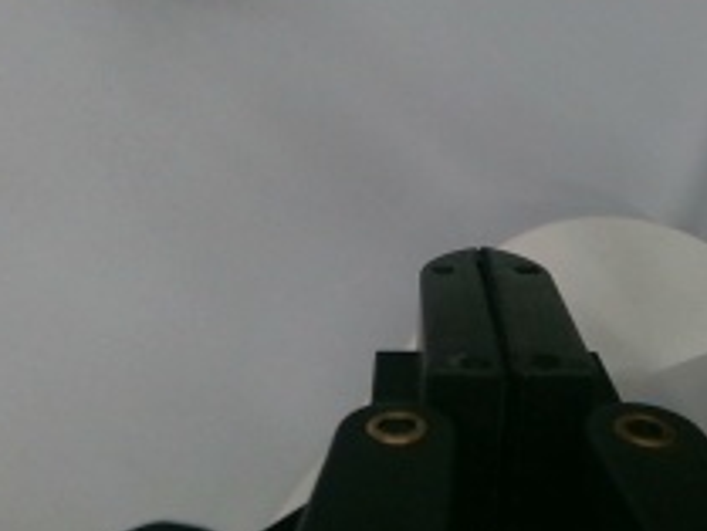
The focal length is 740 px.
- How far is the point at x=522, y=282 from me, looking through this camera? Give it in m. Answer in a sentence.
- From the viewpoint of this photo, the point at x=522, y=282 is 0.097 m away.
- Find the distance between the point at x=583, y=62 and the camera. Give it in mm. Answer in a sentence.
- The z-distance from the camera to the point at x=583, y=62 is 212 mm.
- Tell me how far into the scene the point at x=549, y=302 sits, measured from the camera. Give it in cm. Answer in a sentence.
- The range from the camera to the point at x=549, y=302 is 9.0 cm.
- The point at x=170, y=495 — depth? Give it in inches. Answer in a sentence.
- The point at x=170, y=495 has a depth from the camera of 6.7 in.
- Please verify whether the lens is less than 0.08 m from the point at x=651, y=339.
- no
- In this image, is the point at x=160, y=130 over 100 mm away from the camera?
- yes
